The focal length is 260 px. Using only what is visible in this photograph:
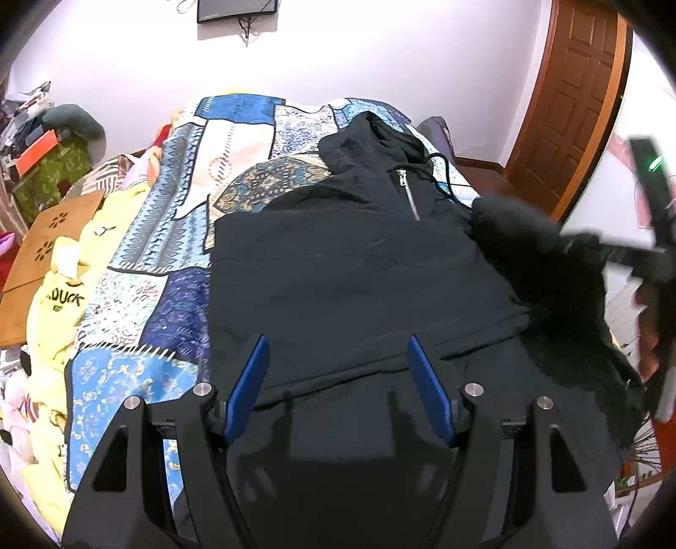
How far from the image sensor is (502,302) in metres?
0.257

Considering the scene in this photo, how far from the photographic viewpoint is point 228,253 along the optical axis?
27.3 centimetres

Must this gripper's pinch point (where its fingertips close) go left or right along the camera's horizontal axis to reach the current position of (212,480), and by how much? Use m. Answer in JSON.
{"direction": "left", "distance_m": 0.029}

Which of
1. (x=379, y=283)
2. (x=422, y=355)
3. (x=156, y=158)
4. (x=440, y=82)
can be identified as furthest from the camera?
(x=440, y=82)

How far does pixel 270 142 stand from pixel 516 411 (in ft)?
2.009

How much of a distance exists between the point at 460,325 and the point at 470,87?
1.826 m

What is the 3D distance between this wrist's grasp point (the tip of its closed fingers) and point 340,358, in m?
0.078

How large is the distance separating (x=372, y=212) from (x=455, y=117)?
67.05 inches

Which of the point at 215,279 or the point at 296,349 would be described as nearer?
the point at 296,349

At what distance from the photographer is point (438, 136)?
1.326 m

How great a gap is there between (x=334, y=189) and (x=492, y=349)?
0.254 meters

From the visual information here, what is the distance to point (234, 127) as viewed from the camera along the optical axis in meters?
0.490

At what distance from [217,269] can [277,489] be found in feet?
0.727

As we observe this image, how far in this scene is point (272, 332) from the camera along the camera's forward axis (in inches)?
8.46

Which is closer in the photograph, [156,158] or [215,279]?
[215,279]

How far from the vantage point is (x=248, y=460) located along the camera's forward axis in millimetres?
148

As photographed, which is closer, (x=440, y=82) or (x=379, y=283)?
(x=379, y=283)

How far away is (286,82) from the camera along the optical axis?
108.1cm

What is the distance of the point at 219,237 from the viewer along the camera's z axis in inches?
11.24

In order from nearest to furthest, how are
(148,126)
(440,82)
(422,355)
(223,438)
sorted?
(223,438), (422,355), (148,126), (440,82)

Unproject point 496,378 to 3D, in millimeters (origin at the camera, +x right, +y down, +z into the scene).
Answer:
(143, 94, 190)

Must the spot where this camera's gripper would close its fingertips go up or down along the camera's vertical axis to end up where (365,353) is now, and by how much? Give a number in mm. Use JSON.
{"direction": "down", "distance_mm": 30}

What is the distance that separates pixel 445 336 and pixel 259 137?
543mm

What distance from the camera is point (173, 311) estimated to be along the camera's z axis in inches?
10.41

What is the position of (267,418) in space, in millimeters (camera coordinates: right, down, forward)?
(-54, 110, 170)

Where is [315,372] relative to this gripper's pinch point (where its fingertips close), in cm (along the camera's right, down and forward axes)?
(-1.8, 4.2, 6.1)

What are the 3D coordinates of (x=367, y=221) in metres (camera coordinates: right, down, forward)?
(0.034, -0.061, 0.297)
